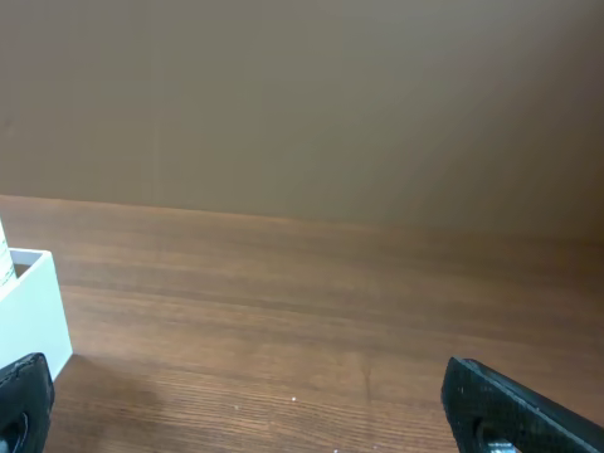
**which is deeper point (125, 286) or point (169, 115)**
point (169, 115)

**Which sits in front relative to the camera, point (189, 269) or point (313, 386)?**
point (313, 386)

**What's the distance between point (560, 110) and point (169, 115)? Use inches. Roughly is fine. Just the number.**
21

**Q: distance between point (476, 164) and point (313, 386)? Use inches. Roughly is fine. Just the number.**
16

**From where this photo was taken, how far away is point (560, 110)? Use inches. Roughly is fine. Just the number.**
22

